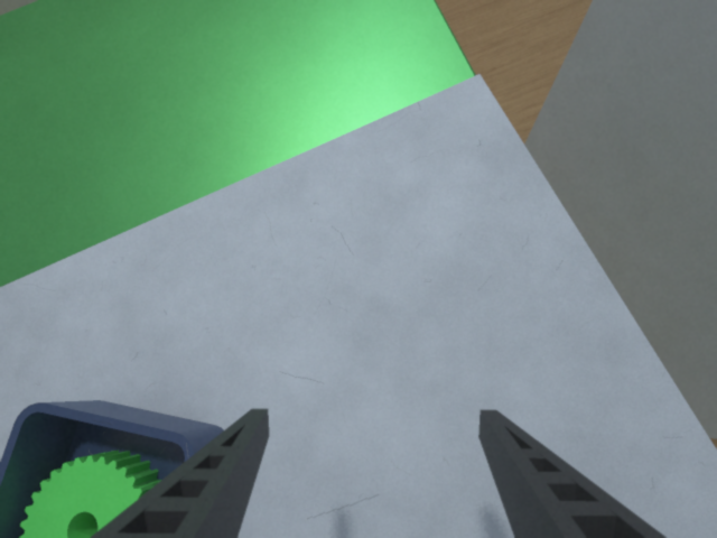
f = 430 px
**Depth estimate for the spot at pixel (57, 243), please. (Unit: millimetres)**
242 mm.

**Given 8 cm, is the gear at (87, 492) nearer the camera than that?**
Nope.

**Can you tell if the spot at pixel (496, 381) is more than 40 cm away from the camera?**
Nope.

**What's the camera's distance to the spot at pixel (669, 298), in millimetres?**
572 mm.

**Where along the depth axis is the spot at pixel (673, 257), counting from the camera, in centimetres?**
53 cm.

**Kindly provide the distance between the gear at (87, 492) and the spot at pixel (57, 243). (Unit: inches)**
5 in.

